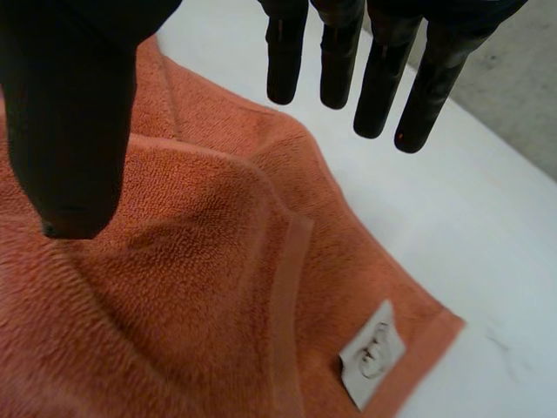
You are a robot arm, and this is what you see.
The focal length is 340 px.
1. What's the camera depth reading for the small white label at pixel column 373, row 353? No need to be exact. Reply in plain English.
In this image, the depth of the small white label at pixel column 373, row 353 is roughly 186mm.
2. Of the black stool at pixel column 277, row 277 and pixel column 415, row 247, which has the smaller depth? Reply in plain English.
There isn't a black stool in this view.
